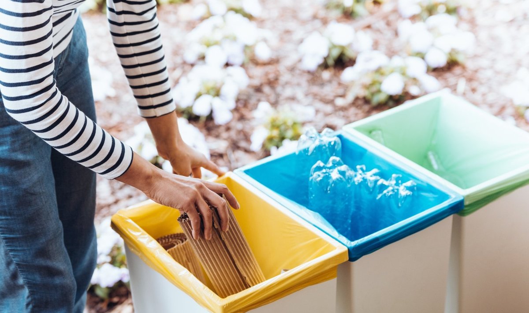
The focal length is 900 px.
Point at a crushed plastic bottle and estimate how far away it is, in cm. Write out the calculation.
Pixel: (333, 193)
Edges: (328, 159), (341, 233)
Apparent size = √((341 - 328)² + (233 - 159)²) = 75 px
Real size ≈ 14.2 cm
Distance = focal length × real size / apparent size = 900 × 14.2 / 75 = 170.4 cm
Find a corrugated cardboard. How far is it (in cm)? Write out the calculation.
Pixel: (225, 255)
Edges: (185, 214), (249, 287)
Apparent size = √((249 - 185)² + (287 - 214)²) = 97 px
Real size ≈ 16.1 cm
Distance = focal length × real size / apparent size = 900 × 16.1 / 97 = 149.4 cm
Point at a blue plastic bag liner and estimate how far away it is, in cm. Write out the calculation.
Pixel: (374, 212)
Edges: (235, 171), (458, 210)
Apparent size = √((458 - 235)² + (210 - 171)²) = 226 px
Real size ≈ 42.8 cm
Distance = focal length × real size / apparent size = 900 × 42.8 / 226 = 170.4 cm
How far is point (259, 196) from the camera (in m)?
1.644
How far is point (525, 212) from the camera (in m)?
1.689
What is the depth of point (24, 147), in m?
1.429
